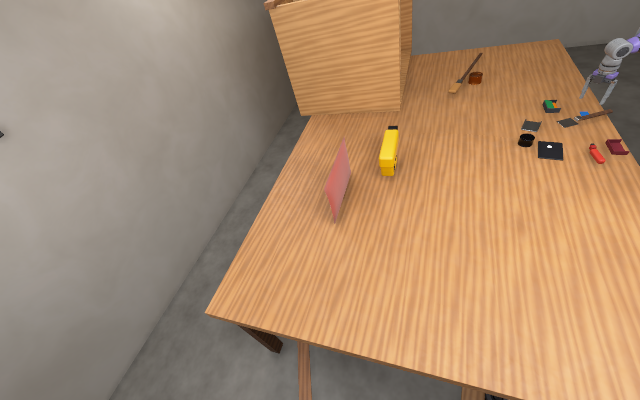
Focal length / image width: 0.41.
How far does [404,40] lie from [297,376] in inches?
117.61

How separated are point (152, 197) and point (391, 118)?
1.913 meters

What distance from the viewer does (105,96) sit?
1.751 m

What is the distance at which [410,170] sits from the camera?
1.639 metres

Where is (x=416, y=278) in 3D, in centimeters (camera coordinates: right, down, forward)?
(42.0, 34.2, 119.2)

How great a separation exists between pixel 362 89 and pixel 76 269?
2218mm

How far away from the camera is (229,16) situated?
2749 mm

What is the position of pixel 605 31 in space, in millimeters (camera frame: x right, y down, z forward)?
(3518, -2076, 3375)

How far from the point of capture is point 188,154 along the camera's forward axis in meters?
2.391

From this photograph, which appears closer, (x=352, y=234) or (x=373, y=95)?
(x=352, y=234)

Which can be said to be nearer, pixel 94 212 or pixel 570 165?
pixel 570 165

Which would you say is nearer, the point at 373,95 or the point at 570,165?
the point at 570,165

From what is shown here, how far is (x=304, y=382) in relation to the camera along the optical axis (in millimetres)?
1697

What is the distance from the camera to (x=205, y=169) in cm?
258.7

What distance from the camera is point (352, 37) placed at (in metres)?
1.792

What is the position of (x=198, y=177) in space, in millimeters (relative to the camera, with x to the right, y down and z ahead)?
(-1115, -207, 2514)

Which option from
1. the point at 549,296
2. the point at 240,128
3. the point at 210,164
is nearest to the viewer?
the point at 549,296

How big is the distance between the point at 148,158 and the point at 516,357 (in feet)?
7.887

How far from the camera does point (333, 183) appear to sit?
137.9cm

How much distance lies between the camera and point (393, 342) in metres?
1.047

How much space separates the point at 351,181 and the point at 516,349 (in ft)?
3.570

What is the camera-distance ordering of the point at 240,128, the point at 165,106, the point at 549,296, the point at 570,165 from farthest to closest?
the point at 240,128 > the point at 165,106 > the point at 570,165 > the point at 549,296

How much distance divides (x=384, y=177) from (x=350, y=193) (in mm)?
230
